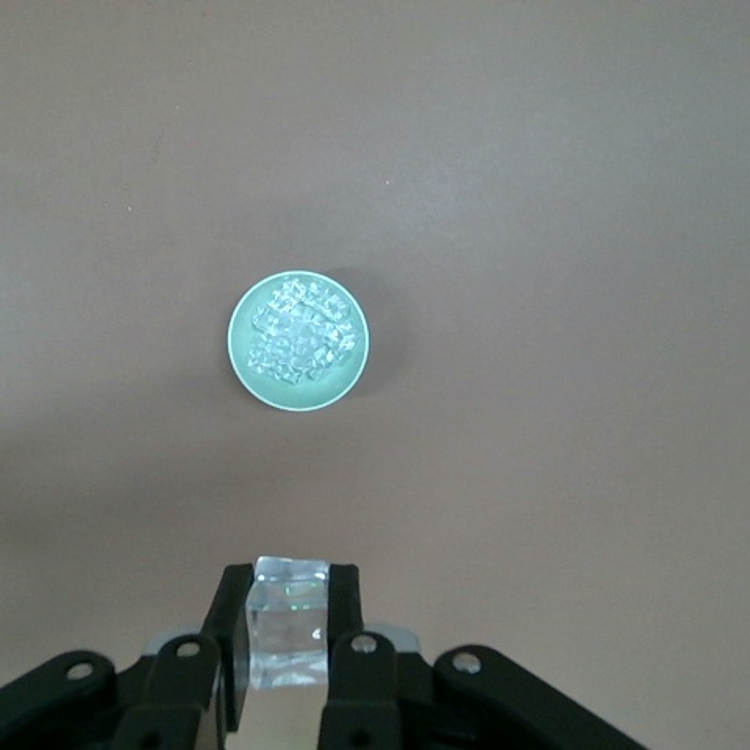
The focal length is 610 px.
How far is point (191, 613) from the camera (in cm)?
68.9
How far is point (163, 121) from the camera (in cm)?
59.7
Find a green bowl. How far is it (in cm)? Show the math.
Position in the image: (314, 394)
Endpoints: (228, 340), (367, 340)
Size in the image = 367 − 228 = 139 px
Real size ≈ 13.6 cm
Distance = focal length × real size / size in the image = 610 × 13.6 / 139 = 59.7 cm
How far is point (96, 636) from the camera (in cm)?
70.0
